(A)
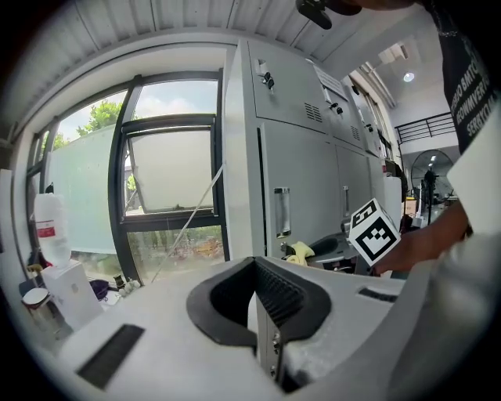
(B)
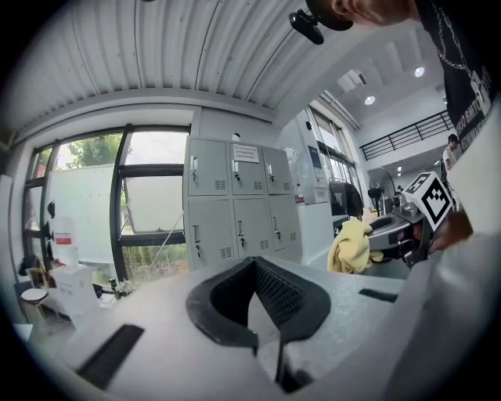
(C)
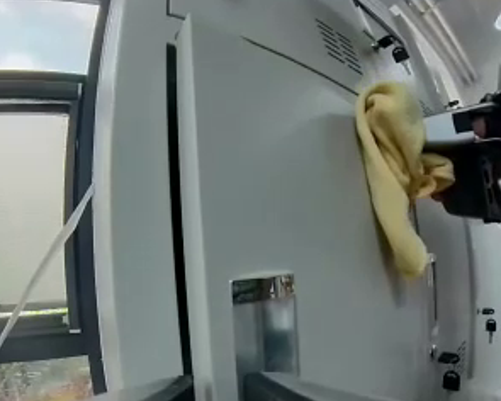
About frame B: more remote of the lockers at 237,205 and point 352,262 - the lockers at 237,205
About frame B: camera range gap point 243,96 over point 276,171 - 41.0 cm
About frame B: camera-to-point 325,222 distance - 114.8 cm
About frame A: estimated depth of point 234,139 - 36.0 cm
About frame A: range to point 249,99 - 25.0 cm
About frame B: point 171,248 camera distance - 126.0 cm
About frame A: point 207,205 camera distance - 99.7 cm
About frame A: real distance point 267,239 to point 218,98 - 122.9 cm
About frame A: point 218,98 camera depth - 86.8 cm
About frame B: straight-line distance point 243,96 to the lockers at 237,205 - 170.7 cm
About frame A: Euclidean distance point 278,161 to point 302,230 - 17.8 cm
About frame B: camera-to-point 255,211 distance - 86.8 cm
